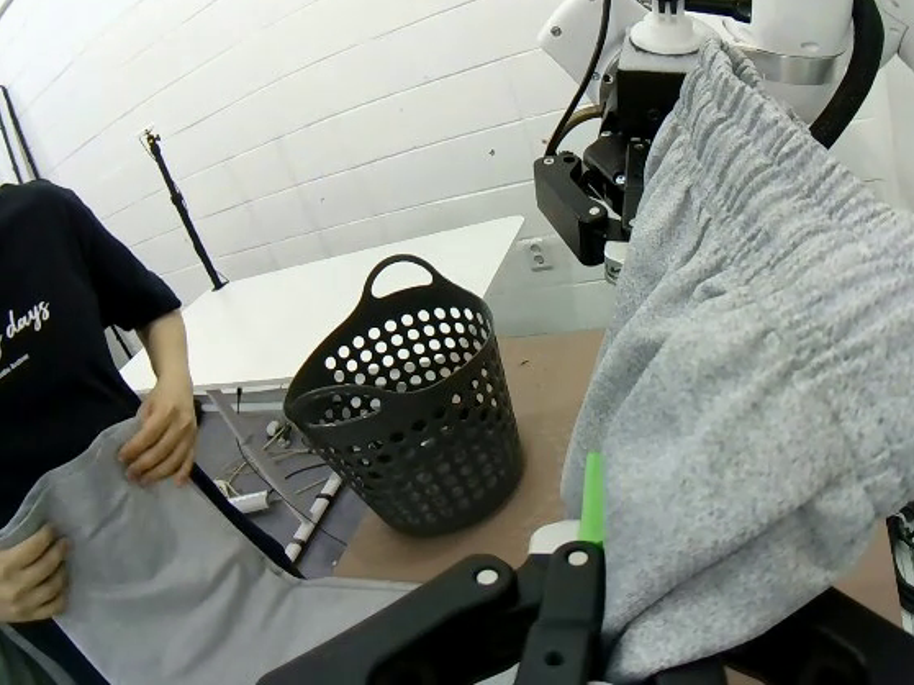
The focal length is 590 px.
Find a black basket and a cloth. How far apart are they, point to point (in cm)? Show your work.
Black basket: at (398, 399), depth ≈ 49.9 cm
Cloth: at (177, 602), depth ≈ 46.6 cm
Difference in the image plane ≈ 32.0 cm
Depth difference = 49.9 - 46.6 = 3.3 cm
Total distance = √(difference in the image plane² + depth difference²) = √(32.0² + 3.3²) = 32.2 cm
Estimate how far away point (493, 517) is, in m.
0.63
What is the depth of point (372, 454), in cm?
53.0
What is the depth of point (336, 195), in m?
2.11
